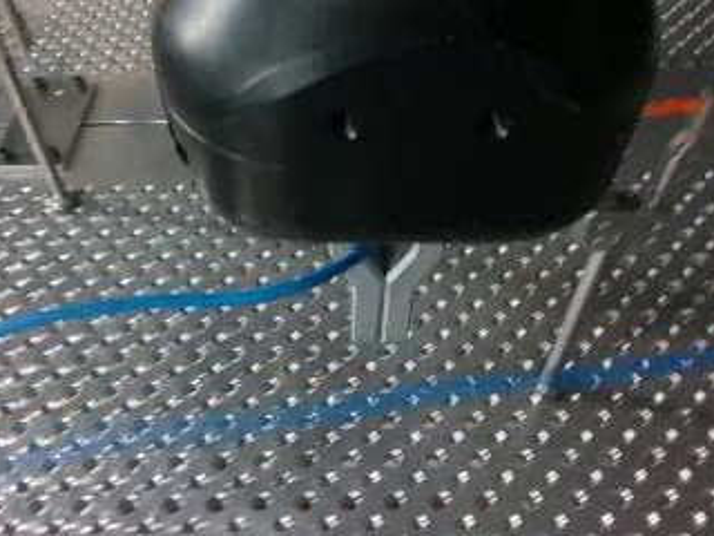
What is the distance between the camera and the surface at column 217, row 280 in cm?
38.8 cm.

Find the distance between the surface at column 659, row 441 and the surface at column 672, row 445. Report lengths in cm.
0.6 cm.

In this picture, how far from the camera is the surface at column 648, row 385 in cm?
34.4 cm.

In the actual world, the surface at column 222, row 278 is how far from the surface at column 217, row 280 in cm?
0.3 cm.

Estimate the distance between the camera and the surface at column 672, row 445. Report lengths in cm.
32.3 cm.

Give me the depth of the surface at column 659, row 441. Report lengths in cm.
32.4 cm.

